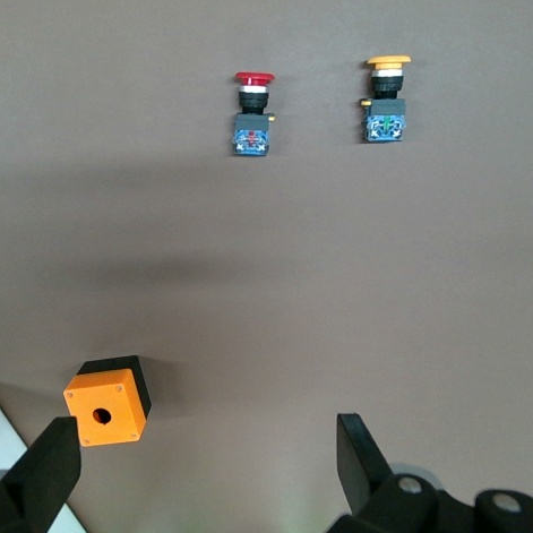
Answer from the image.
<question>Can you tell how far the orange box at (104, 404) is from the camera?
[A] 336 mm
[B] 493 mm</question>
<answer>[B] 493 mm</answer>
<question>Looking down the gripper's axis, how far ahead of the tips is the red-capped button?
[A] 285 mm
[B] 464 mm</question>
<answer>[A] 285 mm</answer>
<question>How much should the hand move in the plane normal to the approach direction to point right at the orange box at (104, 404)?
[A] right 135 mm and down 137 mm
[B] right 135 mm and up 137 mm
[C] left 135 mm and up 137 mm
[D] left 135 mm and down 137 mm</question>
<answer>[D] left 135 mm and down 137 mm</answer>
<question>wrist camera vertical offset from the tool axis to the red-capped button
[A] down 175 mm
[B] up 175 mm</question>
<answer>[B] up 175 mm</answer>
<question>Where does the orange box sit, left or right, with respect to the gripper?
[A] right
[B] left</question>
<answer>[B] left</answer>
